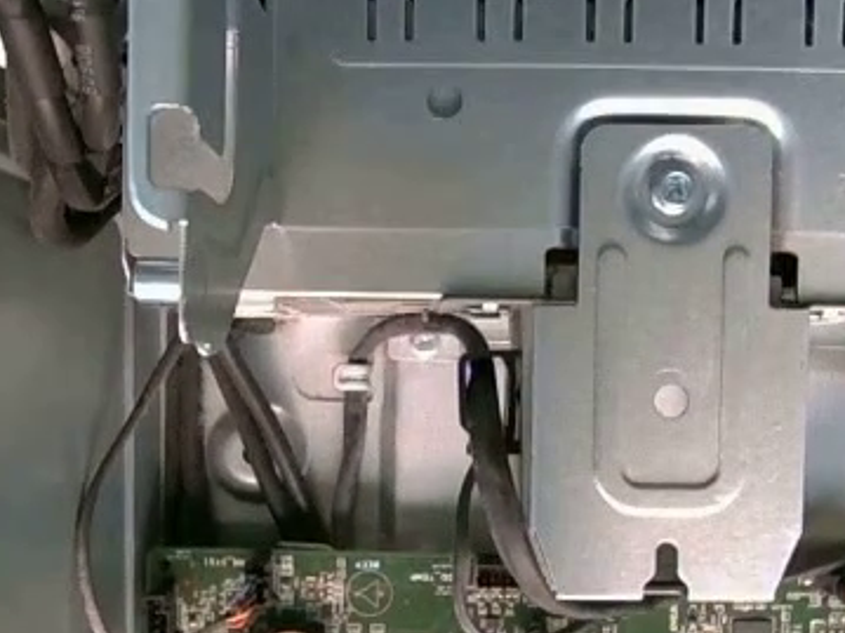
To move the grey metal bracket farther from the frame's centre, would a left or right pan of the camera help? left
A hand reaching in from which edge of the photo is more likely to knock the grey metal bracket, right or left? right
